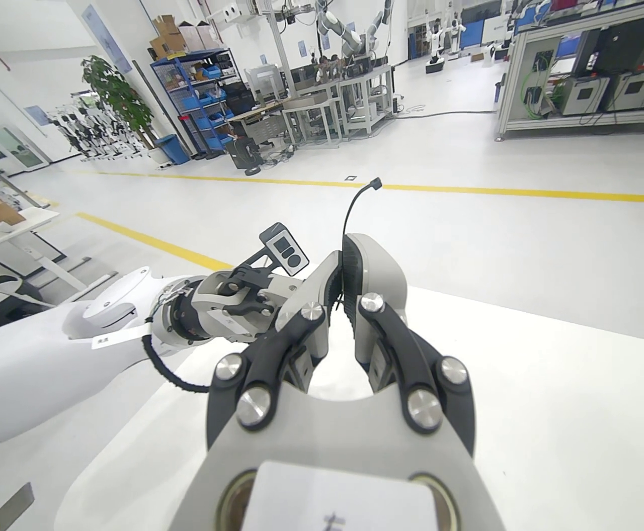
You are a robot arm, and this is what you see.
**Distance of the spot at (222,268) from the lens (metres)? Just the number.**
1.83

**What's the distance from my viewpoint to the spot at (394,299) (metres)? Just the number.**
0.10

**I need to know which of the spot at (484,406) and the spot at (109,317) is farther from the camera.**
spot at (484,406)

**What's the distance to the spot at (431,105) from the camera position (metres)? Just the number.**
4.04

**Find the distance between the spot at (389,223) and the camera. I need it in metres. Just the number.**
1.85

